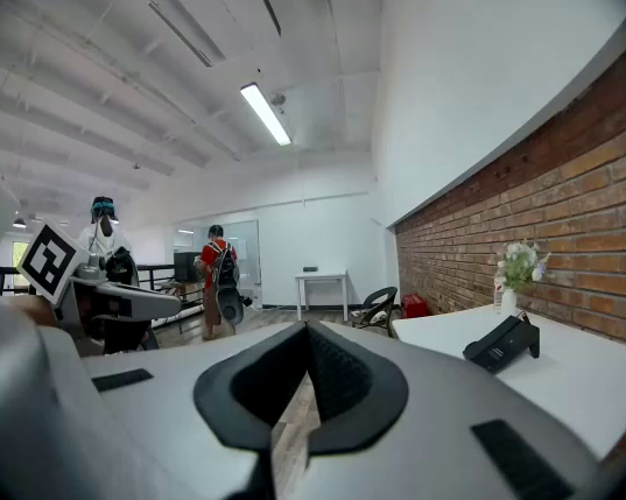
I'm checking: the point at (x=391, y=246) further than 6 meters from the camera? (Y/N) N
Tell me which of the point at (x=414, y=255) and the point at (x=177, y=275) is more distant from the lens. Use a full sentence. For the point at (x=414, y=255) versus the point at (x=177, y=275), the deeper object is the point at (x=177, y=275).
Depth comparison between the point at (x=251, y=76) and the point at (x=274, y=168): which is farther? Use a full sentence. Of the point at (x=251, y=76) and the point at (x=274, y=168), the more distant from the viewpoint is the point at (x=274, y=168).
What is the true 3D distance from the point at (x=177, y=275) to the point at (x=274, y=168)? Round it. Use a full sentence. A string stretched from the point at (x=177, y=275) to the point at (x=274, y=168) would measure 2.8 meters.
